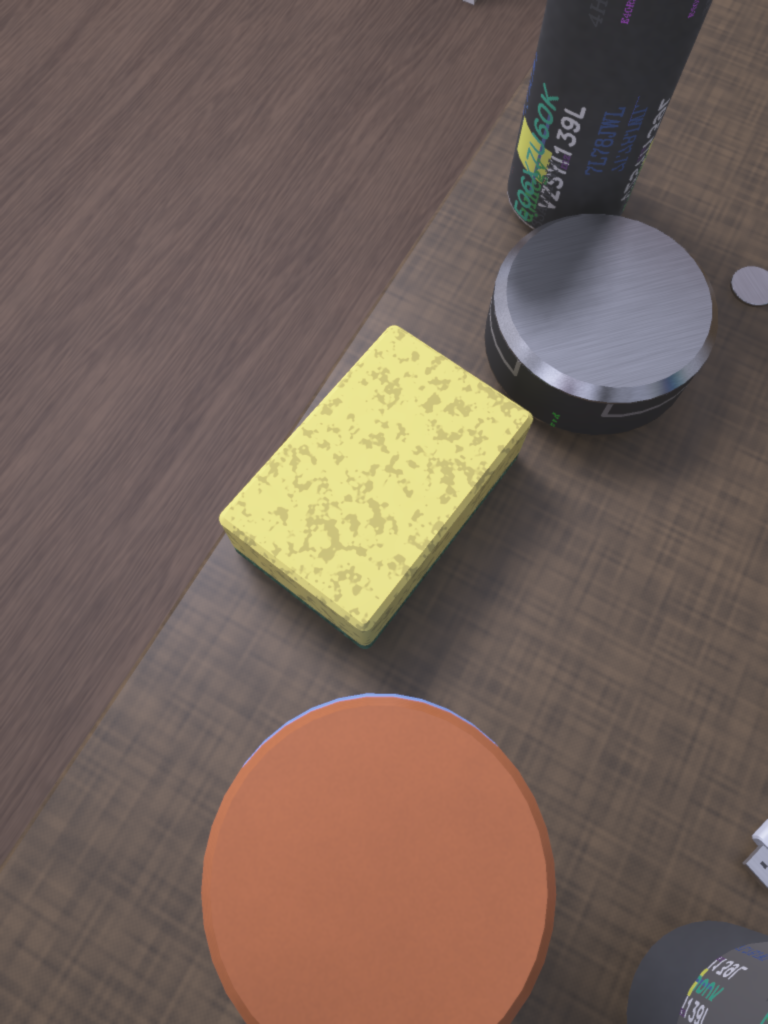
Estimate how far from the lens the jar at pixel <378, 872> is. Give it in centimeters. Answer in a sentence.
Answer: Along the camera's viewing axis, the jar at pixel <378, 872> is 14.0 centimeters out.
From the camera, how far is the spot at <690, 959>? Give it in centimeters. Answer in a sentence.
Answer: The distance from the camera to the spot at <690, 959> is 22.0 centimeters.
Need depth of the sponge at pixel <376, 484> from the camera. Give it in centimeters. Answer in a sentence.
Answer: The depth of the sponge at pixel <376, 484> is 26.3 centimeters.
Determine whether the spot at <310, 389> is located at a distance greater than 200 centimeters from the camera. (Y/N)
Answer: N
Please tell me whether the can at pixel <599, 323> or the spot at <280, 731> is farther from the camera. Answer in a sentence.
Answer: Between the can at pixel <599, 323> and the spot at <280, 731>, the object deeper in the scene is the can at pixel <599, 323>.
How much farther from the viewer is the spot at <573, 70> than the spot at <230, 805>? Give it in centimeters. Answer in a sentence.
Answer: The depth of the spot at <573, 70> minus the depth of the spot at <230, 805> comes out to 12.2 centimeters.
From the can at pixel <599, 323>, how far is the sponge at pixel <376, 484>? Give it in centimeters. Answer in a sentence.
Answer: The real-world distance between the can at pixel <599, 323> and the sponge at pixel <376, 484> is approximately 10.4 centimeters.
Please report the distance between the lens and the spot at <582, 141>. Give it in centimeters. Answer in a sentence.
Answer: In camera coordinates, the spot at <582, 141> has a depth of 28.8 centimeters.
